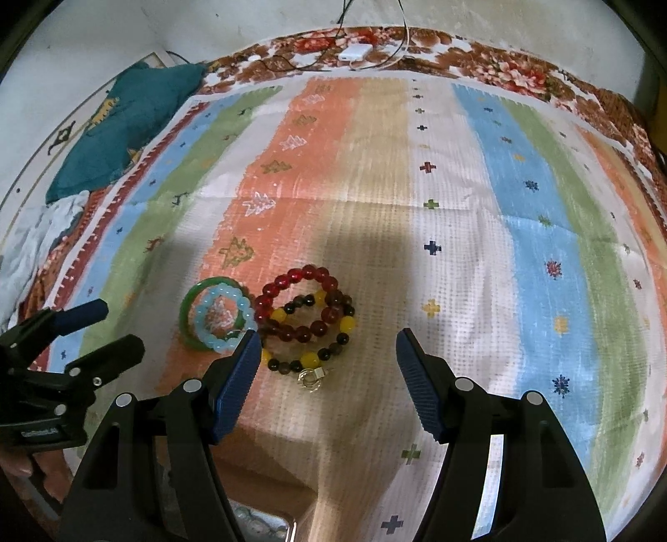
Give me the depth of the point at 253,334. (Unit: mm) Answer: 109 millimetres
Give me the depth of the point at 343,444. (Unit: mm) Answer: 153 millimetres
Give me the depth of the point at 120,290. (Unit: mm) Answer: 253 millimetres
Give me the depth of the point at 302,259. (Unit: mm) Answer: 237 millimetres
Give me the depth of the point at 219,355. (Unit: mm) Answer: 201 millimetres
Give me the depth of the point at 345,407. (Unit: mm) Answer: 168 millimetres
